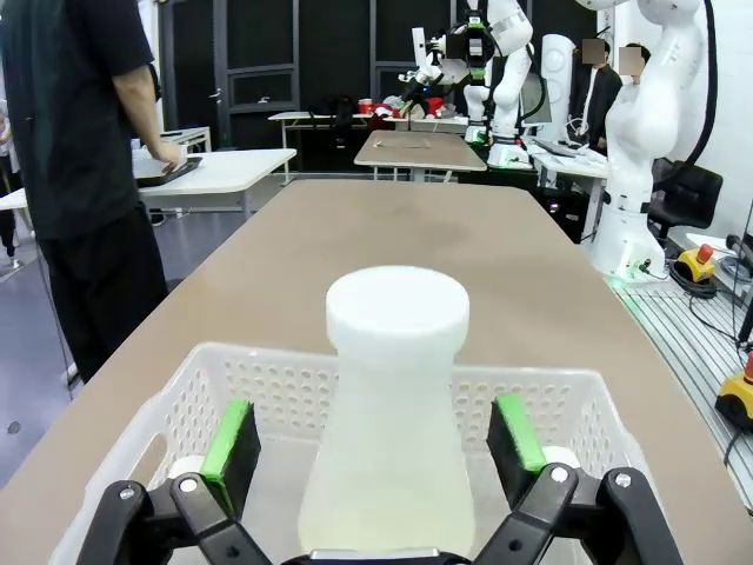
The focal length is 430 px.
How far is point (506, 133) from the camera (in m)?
1.821
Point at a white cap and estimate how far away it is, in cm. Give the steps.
Location: (404, 314)
Endpoints: (327, 314), (468, 314)
Apparent size = 468 - 327 = 141 px
Physical size ~ 4.8 cm
Depth = focal length * physical size / apparent size = 430 * 4.8 / 141 = 14.6 cm
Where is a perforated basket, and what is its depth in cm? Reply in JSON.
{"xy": [571, 409], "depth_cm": 27.1}
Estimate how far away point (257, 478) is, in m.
0.271
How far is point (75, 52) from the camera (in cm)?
61.5
